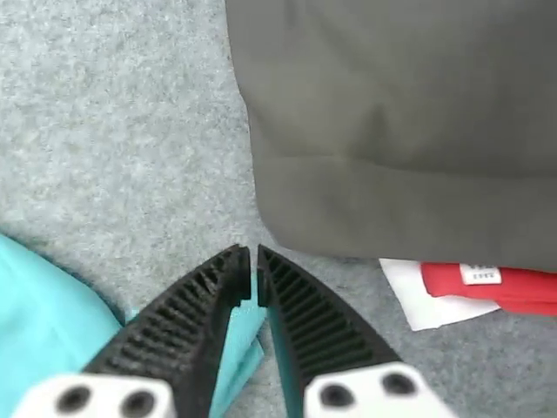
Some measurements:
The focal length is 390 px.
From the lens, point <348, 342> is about 8.9 cm away.
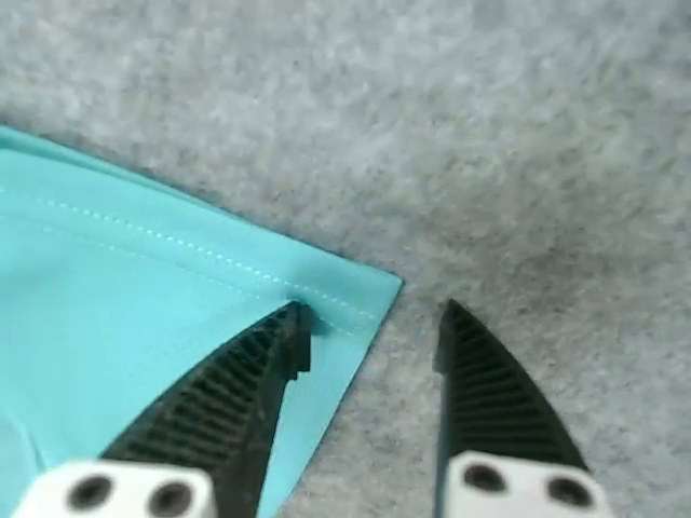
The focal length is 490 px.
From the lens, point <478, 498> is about 7.2 cm away.
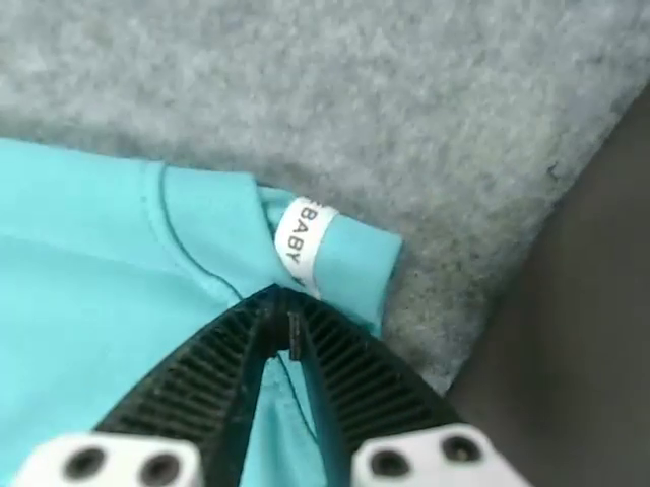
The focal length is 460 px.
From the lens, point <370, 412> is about 8.7 cm away.
